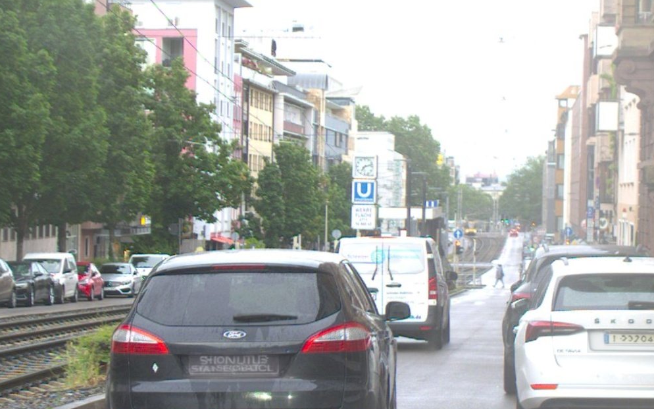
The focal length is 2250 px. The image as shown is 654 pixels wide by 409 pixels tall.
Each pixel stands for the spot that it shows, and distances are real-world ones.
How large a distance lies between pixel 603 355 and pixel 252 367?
4.70m

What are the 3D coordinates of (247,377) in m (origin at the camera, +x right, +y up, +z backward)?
(-0.48, -1.02, -13.39)

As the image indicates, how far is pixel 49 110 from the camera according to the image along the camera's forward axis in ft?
248

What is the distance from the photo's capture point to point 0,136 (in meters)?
69.9

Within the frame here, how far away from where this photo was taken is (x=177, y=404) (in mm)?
13392

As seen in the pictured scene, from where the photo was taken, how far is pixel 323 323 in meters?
13.4

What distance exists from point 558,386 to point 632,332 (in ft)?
2.27

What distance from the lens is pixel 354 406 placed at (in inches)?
529

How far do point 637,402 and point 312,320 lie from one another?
450cm

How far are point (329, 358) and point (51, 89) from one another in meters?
65.4

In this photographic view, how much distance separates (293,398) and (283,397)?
0.22ft

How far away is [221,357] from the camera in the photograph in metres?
13.4

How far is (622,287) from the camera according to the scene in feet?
56.3

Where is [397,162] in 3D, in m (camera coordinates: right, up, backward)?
(2.25, 1.34, -72.40)

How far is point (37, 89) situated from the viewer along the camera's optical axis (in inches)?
3031

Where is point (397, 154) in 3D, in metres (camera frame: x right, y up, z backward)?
(2.25, 1.58, -72.40)

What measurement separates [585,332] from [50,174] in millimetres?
61552

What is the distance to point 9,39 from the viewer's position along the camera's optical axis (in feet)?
248
